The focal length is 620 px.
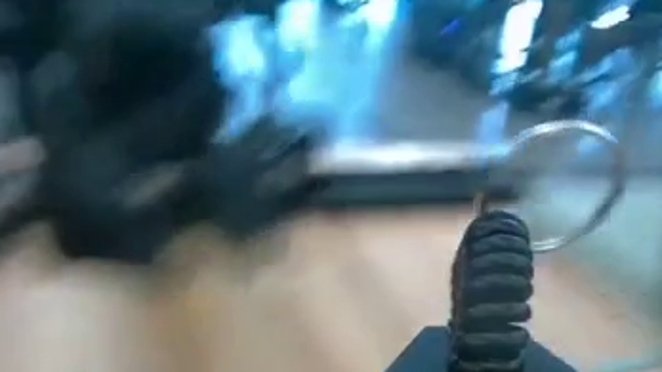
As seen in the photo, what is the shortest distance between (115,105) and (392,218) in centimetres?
38.1

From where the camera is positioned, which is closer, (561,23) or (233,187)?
(233,187)

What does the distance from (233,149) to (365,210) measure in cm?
35.3

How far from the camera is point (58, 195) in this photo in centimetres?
26.4

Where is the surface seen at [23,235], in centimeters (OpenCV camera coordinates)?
(-12.6, 2.2, 27.7)

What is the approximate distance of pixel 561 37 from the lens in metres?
3.326

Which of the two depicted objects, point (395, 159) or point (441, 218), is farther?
point (395, 159)

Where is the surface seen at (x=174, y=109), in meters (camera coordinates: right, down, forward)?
(-0.069, -0.034, 0.299)

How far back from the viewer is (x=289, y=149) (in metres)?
0.336

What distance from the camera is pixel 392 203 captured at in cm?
65.5

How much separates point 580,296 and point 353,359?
9.42 inches

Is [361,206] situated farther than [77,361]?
Yes

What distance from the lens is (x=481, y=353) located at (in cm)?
8.6

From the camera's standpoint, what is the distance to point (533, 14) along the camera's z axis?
11.049 ft

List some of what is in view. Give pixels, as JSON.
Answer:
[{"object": "key ring", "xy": [559, 186]}]

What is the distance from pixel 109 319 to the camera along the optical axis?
440 millimetres

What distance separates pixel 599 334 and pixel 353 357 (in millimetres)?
212

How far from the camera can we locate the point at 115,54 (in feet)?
0.942
